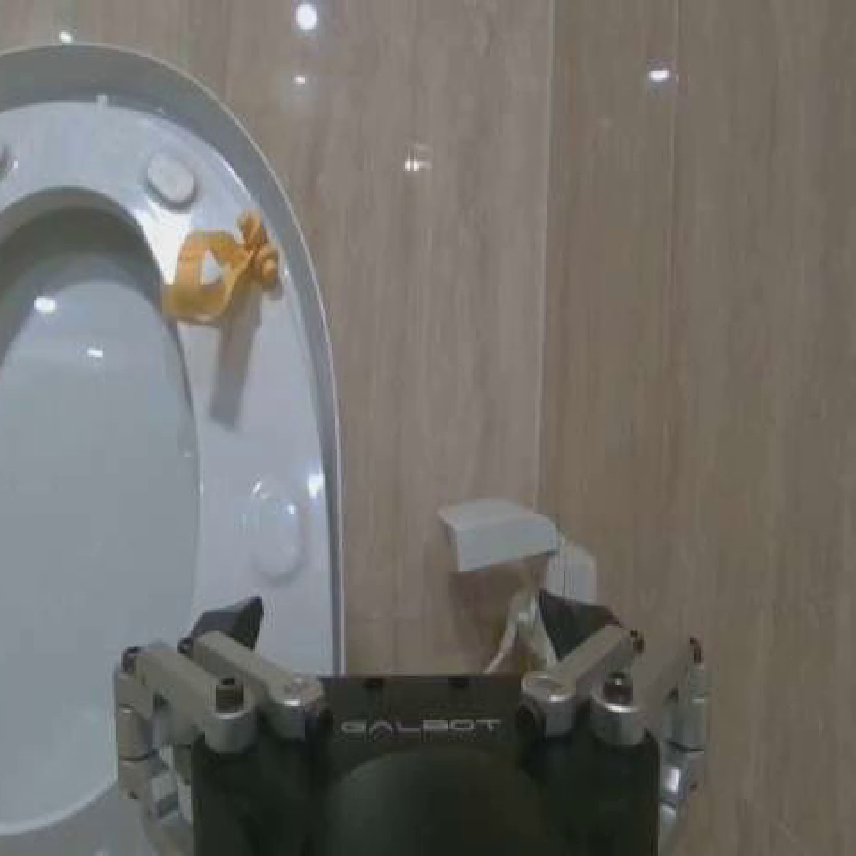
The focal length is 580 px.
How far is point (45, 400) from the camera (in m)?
0.41
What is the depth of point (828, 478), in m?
0.36
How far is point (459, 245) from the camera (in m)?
0.67
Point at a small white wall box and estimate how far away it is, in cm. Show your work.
Pixel: (489, 530)
Opposite edges: (451, 541), (548, 519)
Size in pixels = √((548 - 451)² + (541 - 519)²) = 99 px
True size ≈ 10.9 cm
Depth = focal length × true size / size in pixels = 580 × 10.9 / 99 = 63.9 cm
